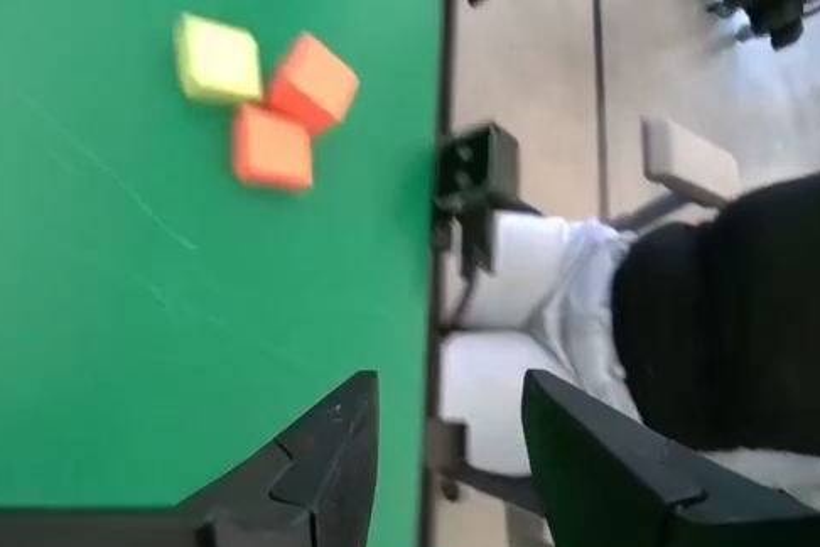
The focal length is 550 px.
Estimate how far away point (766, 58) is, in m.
3.260
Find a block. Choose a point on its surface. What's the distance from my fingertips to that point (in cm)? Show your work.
Where the fingertips would meet: at (449, 405), depth ≈ 11.0 cm
Block: at (314, 86), depth ≈ 24.5 cm
Forward = object depth - fingertip depth = 24.5 - 11.0 = 13.5 cm
Right of the fingertips ≈ -4.8 cm
Down from the fingertips ≈ -11.9 cm
Distance = √(forward² + right² + down²) = √(13.5² + (-4.8)² + (-11.9)²) = 18.6 cm
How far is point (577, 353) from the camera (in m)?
0.710
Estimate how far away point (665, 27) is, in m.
2.555
